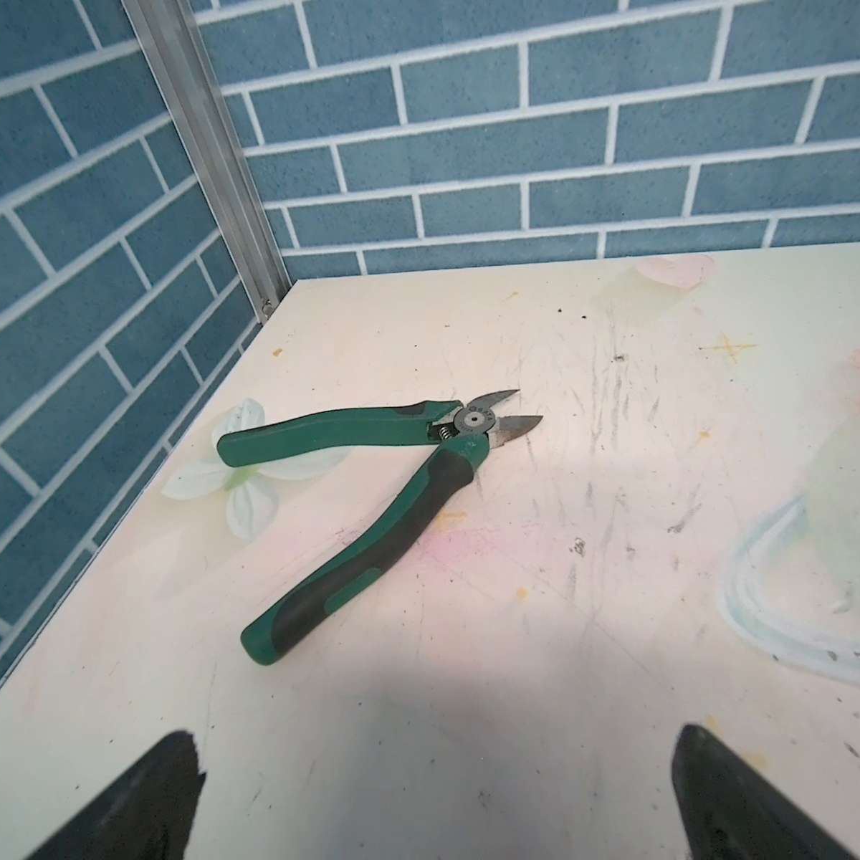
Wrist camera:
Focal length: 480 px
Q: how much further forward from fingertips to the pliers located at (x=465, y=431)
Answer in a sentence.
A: For the fingertips to be even with the pliers located at (x=465, y=431), the arm must advance 17.0cm.
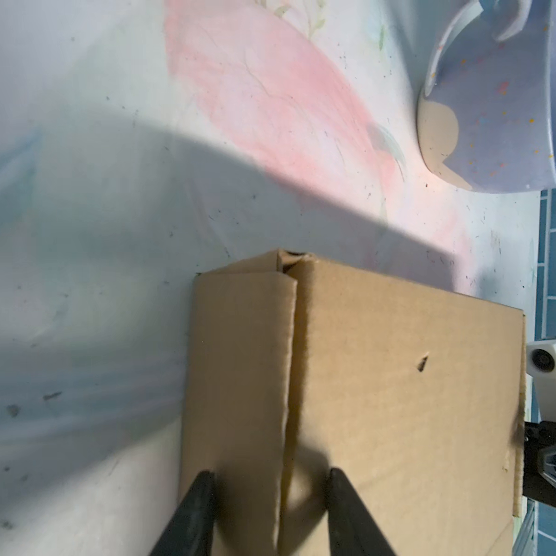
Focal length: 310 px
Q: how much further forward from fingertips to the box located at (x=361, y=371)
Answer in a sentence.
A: For the fingertips to be even with the box located at (x=361, y=371), the arm must advance 1.7cm.
